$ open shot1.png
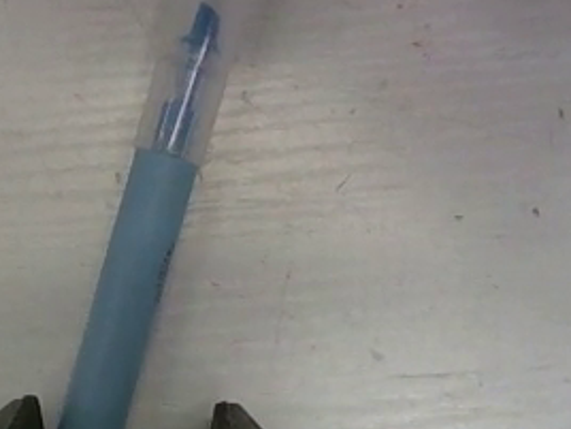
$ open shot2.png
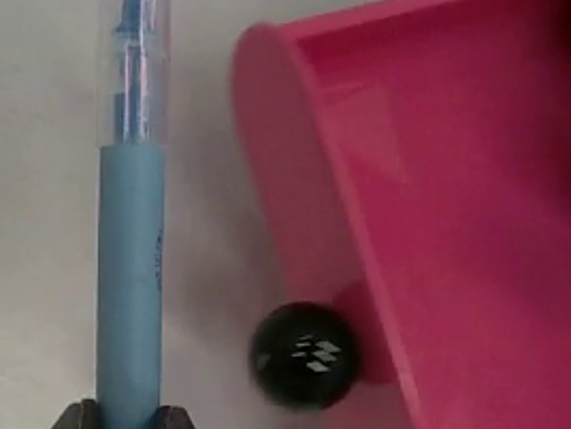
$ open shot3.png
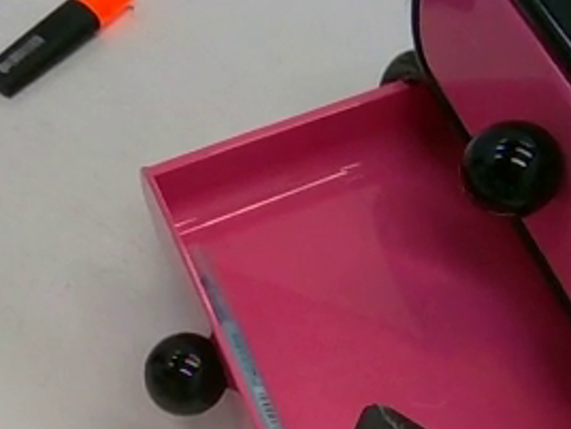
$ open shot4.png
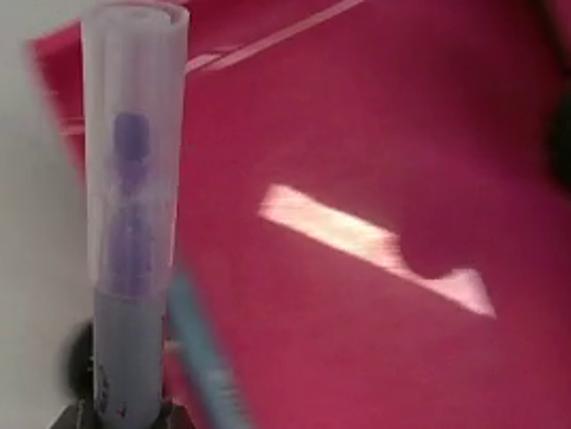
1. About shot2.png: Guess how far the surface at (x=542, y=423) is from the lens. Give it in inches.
About 10.9 inches.
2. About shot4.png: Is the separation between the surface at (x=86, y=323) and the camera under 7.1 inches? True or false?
False.
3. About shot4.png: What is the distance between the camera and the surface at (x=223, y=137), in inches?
About 9.6 inches.
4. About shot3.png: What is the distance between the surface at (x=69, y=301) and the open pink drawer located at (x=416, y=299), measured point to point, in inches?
About 6.5 inches.
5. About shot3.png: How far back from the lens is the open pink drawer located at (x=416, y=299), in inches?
About 13.3 inches.
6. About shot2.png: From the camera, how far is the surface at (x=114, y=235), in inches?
About 5.5 inches.
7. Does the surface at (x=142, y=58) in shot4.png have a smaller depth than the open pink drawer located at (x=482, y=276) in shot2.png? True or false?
True.
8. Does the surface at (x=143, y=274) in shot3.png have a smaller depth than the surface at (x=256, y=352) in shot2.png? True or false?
False.
